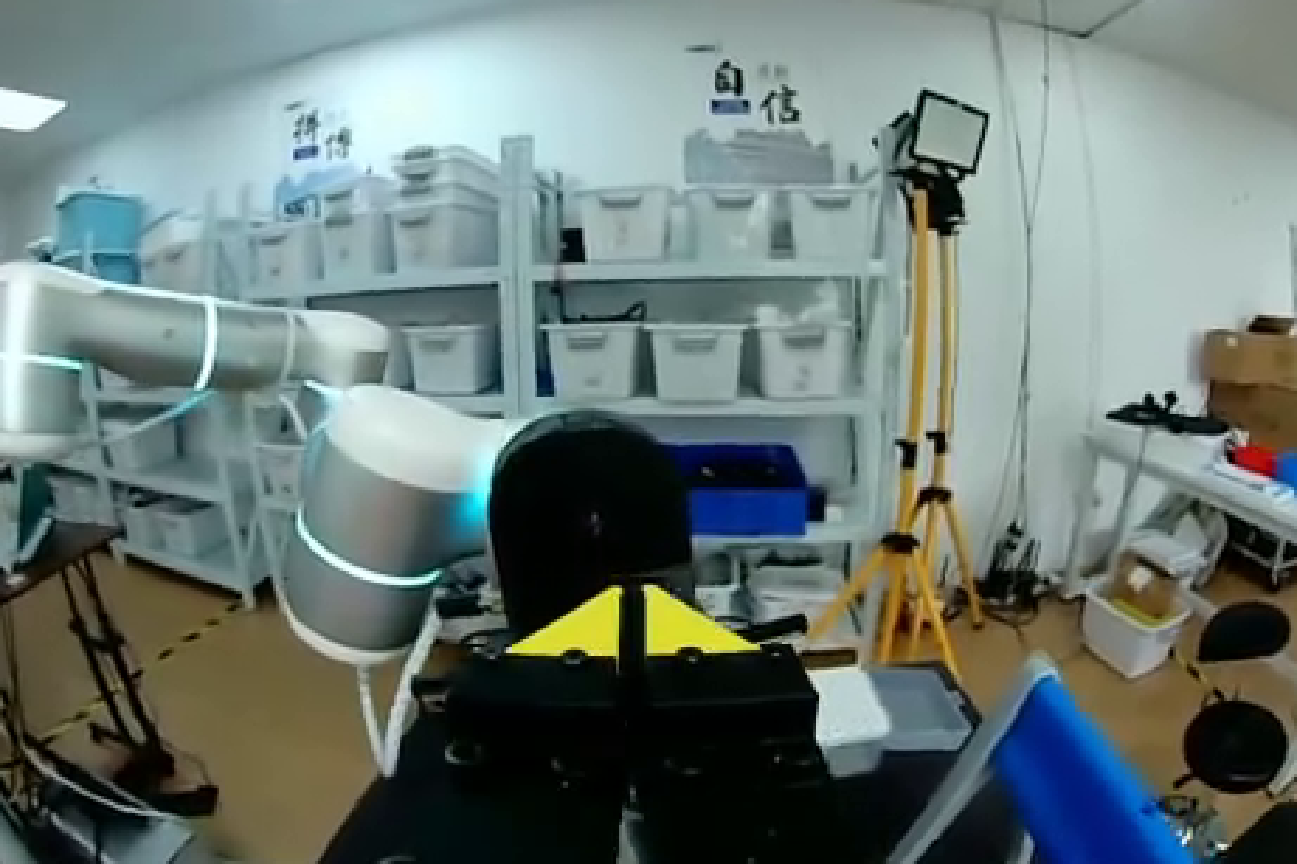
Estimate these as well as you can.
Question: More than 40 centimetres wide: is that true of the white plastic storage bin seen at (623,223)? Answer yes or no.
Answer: No

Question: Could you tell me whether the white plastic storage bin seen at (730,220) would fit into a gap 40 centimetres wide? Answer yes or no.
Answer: Yes

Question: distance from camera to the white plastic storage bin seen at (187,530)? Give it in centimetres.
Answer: ~221.1 centimetres

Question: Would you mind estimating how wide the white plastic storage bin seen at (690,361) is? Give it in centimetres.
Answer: ~24.7 centimetres

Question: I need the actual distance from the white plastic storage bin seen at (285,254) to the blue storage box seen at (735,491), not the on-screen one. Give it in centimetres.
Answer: ~182.3 centimetres

